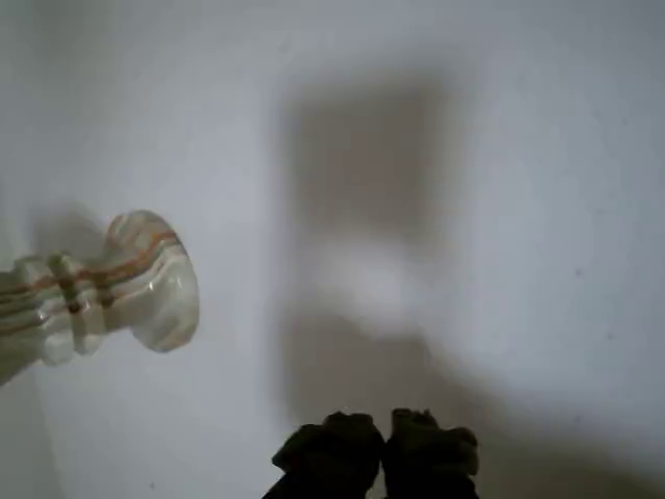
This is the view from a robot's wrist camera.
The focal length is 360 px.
| camera-nearest of the spot at (x=334, y=48) and the spot at (x=297, y=300) | The spot at (x=334, y=48) |
| camera-nearest of the spot at (x=270, y=160) and the spot at (x=490, y=339) | The spot at (x=490, y=339) |
| camera-nearest of the spot at (x=103, y=69) and the spot at (x=52, y=241) | The spot at (x=103, y=69) |
| lens-to-spot at (x=175, y=42) distance | 11.9 cm |
